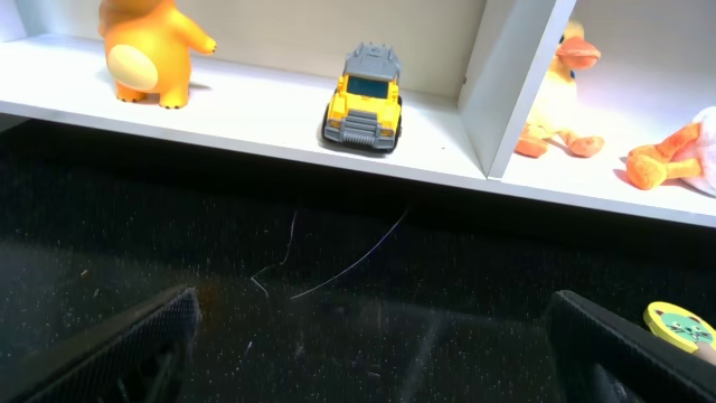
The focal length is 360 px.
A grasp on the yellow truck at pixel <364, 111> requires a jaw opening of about 2.0 in.
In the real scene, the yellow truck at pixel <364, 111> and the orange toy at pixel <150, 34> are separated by 7.1 in, point to point.
